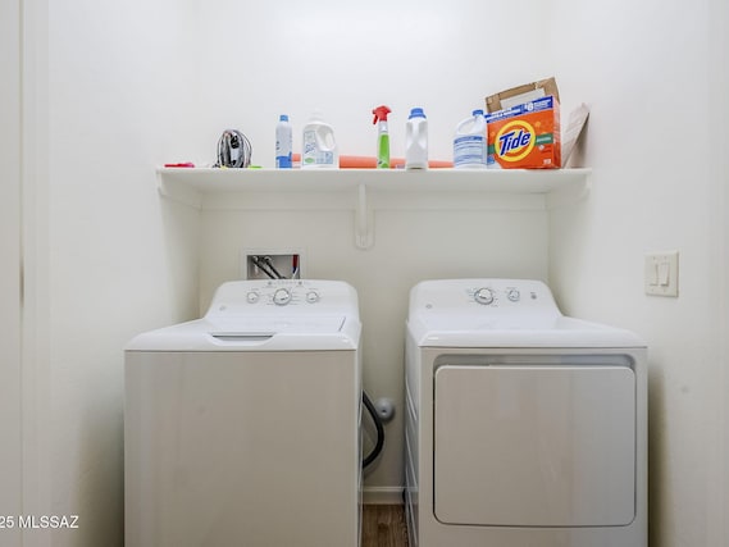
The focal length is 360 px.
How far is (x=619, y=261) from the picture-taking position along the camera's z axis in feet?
3.69

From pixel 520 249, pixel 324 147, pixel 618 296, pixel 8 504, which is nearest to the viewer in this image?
pixel 8 504

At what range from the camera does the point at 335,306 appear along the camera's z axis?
56.4 inches

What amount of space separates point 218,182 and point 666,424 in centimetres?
170

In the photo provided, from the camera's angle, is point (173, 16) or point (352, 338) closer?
point (352, 338)

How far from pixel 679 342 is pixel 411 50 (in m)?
1.56

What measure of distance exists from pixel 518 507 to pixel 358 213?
1198 millimetres

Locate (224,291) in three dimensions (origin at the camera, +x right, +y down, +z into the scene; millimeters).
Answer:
(-568, 74, 1485)

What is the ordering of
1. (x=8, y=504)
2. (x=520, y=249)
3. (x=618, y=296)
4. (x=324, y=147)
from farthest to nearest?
(x=520, y=249) → (x=324, y=147) → (x=618, y=296) → (x=8, y=504)

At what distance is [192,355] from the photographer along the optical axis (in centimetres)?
94

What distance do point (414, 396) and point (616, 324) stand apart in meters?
0.70

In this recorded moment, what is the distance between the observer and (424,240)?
165 centimetres

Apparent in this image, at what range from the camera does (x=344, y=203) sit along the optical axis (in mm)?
1632

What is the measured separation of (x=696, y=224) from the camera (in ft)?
2.70

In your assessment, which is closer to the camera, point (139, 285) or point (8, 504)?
point (8, 504)

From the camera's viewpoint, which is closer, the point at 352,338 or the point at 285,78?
the point at 352,338

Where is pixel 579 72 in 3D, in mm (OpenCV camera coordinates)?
(849, -791, 1378)

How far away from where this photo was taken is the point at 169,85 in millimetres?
1450

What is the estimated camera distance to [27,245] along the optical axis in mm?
844

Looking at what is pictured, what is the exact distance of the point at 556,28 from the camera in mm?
1551

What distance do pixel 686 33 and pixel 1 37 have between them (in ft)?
5.18

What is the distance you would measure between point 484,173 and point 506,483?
3.27 feet

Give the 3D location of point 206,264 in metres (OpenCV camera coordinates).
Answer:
(-0.73, -0.04, 1.70)
